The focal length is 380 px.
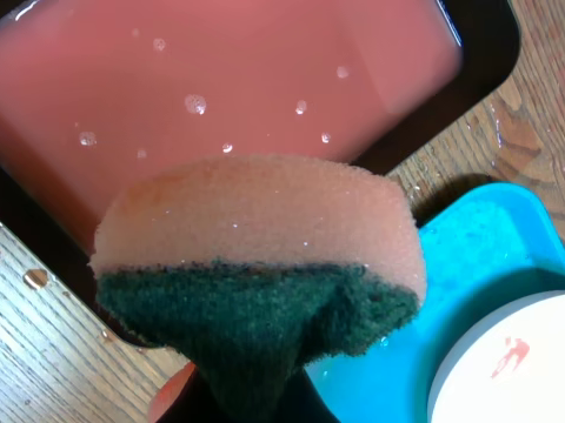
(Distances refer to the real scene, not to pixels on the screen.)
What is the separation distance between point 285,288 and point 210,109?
17.5 centimetres

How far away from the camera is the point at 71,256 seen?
198 mm

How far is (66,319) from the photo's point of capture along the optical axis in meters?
0.222

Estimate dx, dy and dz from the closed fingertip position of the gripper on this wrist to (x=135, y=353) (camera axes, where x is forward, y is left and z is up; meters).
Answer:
(0.144, 0.085, -0.058)

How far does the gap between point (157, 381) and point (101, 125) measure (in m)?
0.168

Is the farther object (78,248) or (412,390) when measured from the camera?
(412,390)

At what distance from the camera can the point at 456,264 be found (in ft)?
0.935

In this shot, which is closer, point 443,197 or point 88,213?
point 88,213

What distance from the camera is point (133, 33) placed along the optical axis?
0.196 meters

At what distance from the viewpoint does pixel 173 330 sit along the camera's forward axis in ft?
0.202

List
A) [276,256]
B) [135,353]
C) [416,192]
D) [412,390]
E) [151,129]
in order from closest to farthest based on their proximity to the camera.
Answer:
[276,256] → [151,129] → [135,353] → [416,192] → [412,390]

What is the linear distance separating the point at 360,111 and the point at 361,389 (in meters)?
0.200

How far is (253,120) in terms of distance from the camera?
8.79 inches

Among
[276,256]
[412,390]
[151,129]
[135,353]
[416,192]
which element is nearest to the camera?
[276,256]

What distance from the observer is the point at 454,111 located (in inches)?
8.85

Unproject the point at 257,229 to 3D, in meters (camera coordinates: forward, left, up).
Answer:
(0.061, 0.004, -0.003)

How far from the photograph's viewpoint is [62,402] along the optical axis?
9.15 inches

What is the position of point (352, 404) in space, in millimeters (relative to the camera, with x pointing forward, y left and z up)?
(289, -52, -144)

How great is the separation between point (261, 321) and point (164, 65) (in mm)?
183

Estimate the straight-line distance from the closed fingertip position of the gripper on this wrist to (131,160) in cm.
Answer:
15.1

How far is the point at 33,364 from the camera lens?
22.2cm

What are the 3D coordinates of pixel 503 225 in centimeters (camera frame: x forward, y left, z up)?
(28.7, -15.7, -1.0)

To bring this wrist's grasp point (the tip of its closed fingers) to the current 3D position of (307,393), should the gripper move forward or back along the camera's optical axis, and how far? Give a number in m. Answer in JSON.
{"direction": "back", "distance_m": 0.031}

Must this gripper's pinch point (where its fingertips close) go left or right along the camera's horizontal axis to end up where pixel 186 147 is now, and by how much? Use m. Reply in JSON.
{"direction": "left", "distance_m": 0.046}

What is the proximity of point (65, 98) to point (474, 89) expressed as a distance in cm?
22.9

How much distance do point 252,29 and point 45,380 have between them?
247 millimetres
